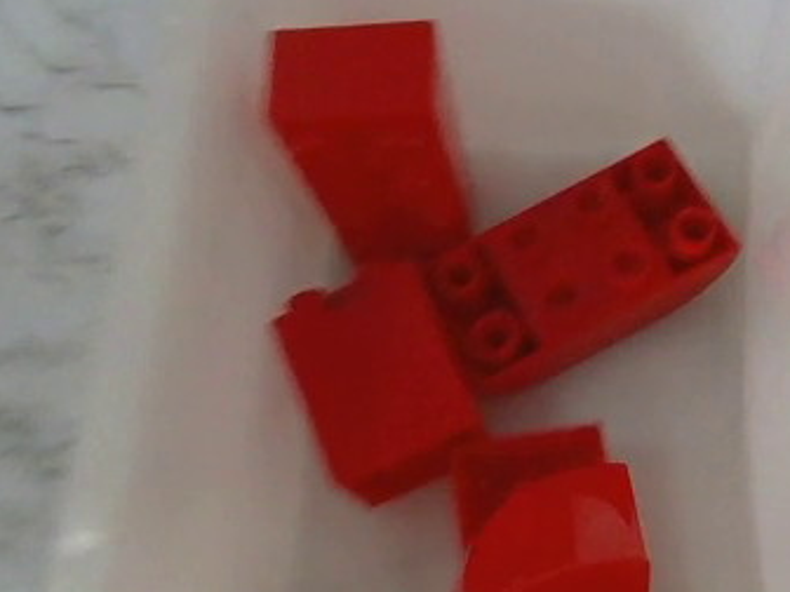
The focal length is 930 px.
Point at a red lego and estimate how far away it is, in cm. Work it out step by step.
Pixel: (356, 106)
Edges: (289, 154), (449, 125)
Apparent span = sqrt((449 - 289)^2 + (154 - 125)^2) = 163 px
True span ≈ 3.1 cm
Distance from the camera = focal length * true span / apparent span = 930 * 3.1 / 163 = 17.7 cm
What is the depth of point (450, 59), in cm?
18.7
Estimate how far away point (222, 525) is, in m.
0.17
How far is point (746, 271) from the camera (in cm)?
21.4
